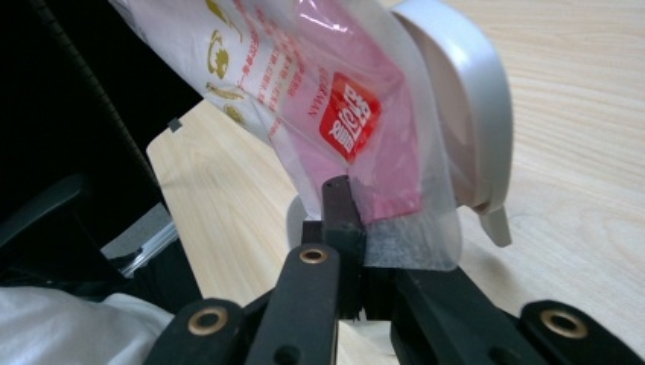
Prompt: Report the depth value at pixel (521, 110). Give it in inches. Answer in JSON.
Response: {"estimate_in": 11.4}

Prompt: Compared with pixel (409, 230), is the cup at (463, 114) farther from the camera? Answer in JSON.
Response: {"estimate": true}

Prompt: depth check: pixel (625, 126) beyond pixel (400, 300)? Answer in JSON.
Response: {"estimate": true}

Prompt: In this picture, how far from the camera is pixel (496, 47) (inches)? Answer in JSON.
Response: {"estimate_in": 14.0}

